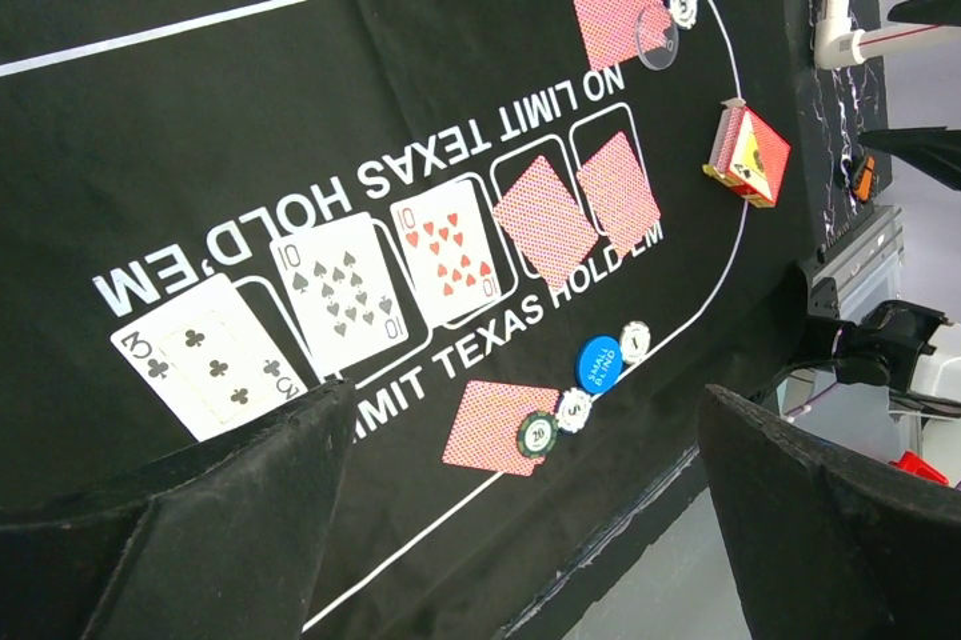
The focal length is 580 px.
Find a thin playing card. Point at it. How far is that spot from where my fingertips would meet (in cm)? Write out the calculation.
Where the fingertips would meet: at (523, 394), depth ≈ 14.9 cm
Thin playing card: at (611, 176), depth ≈ 47.6 cm
Ahead = object depth − fingertip depth = 47.6 − 14.9 = 32.7 cm
Right of the fingertips ≈ 6.8 cm
Down from the fingertips ≈ -14.1 cm
Total distance = √(ahead² + right² + down²) = √(32.7² + 6.8² + (-14.1)²) = 36.3 cm
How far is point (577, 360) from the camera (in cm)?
48.3
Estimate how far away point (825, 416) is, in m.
0.773
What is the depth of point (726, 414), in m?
0.128
